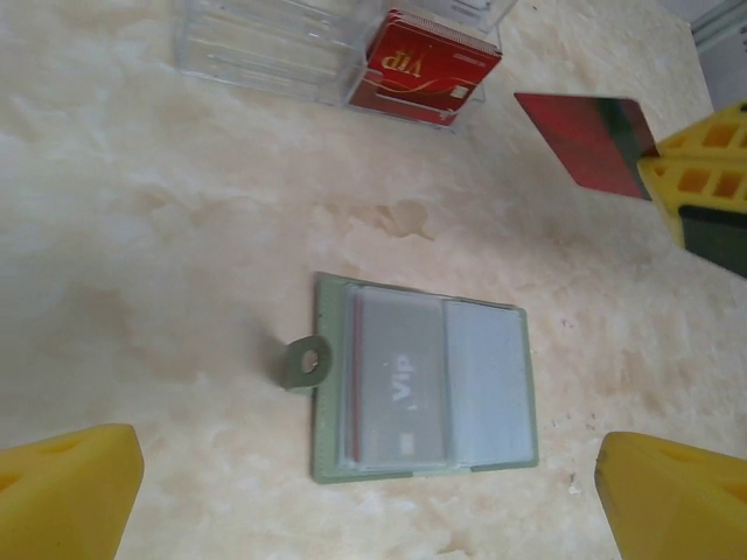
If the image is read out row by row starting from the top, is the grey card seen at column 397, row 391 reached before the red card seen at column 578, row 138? No.
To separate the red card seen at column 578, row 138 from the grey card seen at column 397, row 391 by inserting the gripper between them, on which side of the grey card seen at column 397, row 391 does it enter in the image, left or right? Right.
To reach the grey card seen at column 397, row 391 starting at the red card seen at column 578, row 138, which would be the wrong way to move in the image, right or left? Right.
